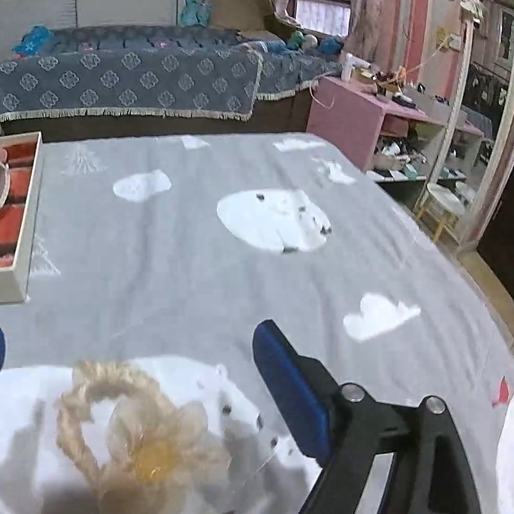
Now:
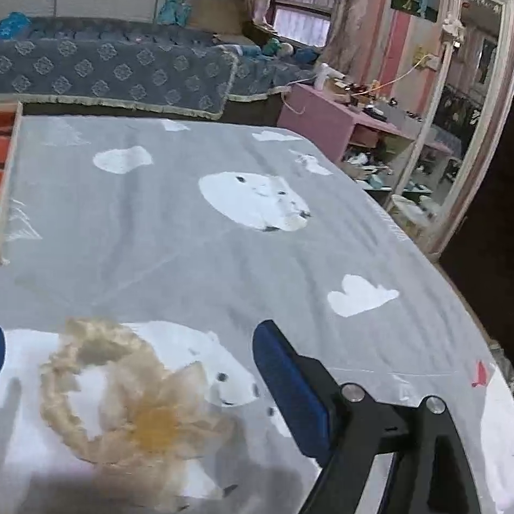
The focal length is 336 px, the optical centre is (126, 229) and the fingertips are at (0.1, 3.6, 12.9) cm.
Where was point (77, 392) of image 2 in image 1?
[90, 423]
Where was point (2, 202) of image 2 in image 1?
[24, 239]
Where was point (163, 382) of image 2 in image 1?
[166, 418]
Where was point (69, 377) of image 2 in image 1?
[83, 410]
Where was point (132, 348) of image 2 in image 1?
[138, 385]
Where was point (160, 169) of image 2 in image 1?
[179, 193]
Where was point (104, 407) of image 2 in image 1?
[111, 438]
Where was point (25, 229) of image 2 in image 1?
[45, 265]
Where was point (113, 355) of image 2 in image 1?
[122, 390]
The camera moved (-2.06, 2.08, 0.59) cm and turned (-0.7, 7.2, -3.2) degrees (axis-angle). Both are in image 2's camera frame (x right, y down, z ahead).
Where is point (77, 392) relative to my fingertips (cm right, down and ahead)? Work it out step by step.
Match in image 1: (90, 423)
Lens distortion: large, but it mostly cancels out here
Without the rotation = (90, 423) rotated by (0.7, -7.2, 3.2) degrees = (36, 419)
Disparity in x = 36 - 77 = -41 px
Pixels from centre = 36 - 126 = -90 px
Depth = (focal length * move right - pixels from centre * move ahead) / disparity = (336 * (-2.06) - (-90) * 0.59) / (-41) = (-692.16 - (-53.1)) / (-41) = -639.06 / (-41) = 15.6 cm
Right of the camera ≈ -2.5 cm
Down from the camera ≈ 8.3 cm
From the fingertips = (right, down, depth) - fingertips = (-2.5, 8.3, 15.6) - (0.1, 3.6, 12.9) = (-2.6, 4.7, 2.7) cm
If I closed now, would that point be between the fingertips? no
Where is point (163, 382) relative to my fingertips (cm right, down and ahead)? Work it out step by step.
Match in image 1: (166, 418)
Lens distortion: large, but it mostly cancels out here
Without the rotation = (166, 418) rotated by (0.7, -7.2, 3.2) degrees = (113, 412)
Disparity in x = 113 - 163 = -50 px
Pixels from centre = 113 - 126 = -13 px
Depth = (focal length * move right - pixels from centre * move ahead) / disparity = (336 * (-2.06) - (-13) * 0.59) / (-50) = (-692.16 - (-7.67)) / (-50) = -684.49 / (-50) = 13.7 cm
Right of the camera ≈ 1.6 cm
Down from the camera ≈ 6.8 cm
From the fingertips = (right, down, depth) - fingertips = (1.6, 6.8, 13.7) - (0.1, 3.6, 12.9) = (1.5, 3.2, 0.8) cm
If I closed now, would that point be between the fingertips? no
